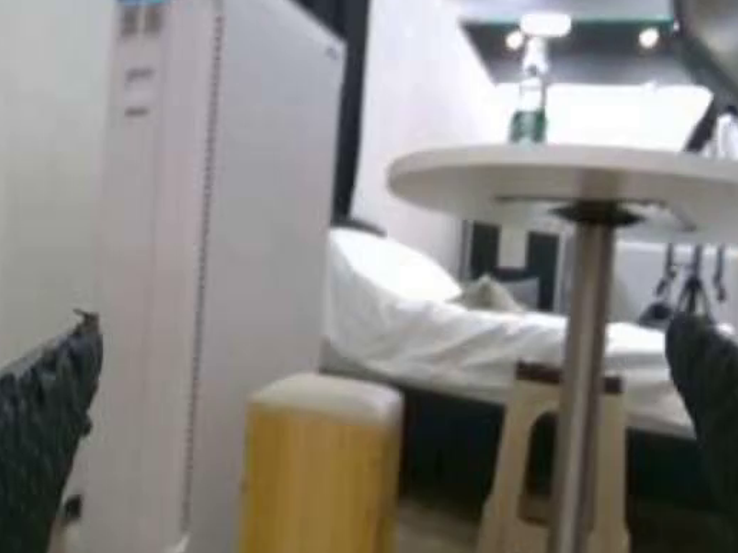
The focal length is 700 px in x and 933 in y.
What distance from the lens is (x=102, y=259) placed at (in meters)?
1.444

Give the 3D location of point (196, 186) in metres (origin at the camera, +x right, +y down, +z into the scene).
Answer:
(-0.340, -0.132, 1.363)

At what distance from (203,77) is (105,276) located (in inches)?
14.95

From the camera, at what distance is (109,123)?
4.777 feet

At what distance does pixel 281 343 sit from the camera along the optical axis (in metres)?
1.640

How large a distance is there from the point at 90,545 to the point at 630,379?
1.596 meters

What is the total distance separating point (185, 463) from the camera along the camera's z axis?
1.352 meters

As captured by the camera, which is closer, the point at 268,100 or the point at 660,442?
the point at 268,100

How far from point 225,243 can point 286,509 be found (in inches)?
18.25

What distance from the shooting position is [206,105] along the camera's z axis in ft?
4.469

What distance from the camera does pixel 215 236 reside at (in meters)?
1.391

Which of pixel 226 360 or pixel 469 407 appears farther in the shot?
pixel 469 407

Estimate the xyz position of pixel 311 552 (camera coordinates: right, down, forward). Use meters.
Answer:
(-0.098, 0.350, 1.147)

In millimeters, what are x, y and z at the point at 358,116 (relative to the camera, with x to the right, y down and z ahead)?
(-56, -570, 3369)

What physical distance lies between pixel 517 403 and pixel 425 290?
75.2cm

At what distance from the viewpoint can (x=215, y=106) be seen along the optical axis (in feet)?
4.496

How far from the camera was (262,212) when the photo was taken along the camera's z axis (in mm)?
1533

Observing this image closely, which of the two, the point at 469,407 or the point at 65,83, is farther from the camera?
the point at 469,407

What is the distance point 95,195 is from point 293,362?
680mm

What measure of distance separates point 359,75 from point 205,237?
6.980 ft

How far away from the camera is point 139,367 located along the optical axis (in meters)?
1.398
